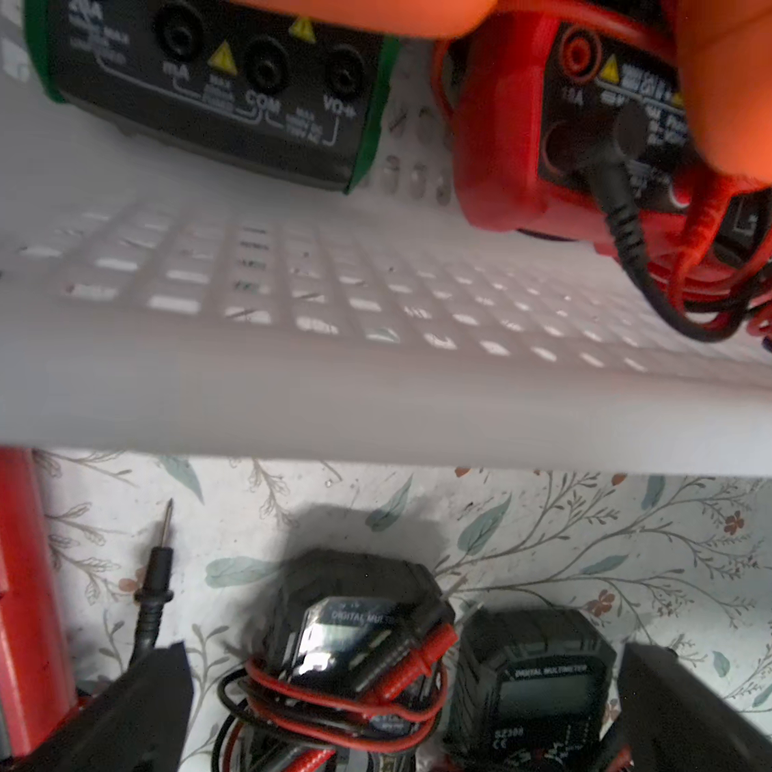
claw alignment to the white perforated plastic basket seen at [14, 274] ... 0.049 meters left, 0.076 meters up.
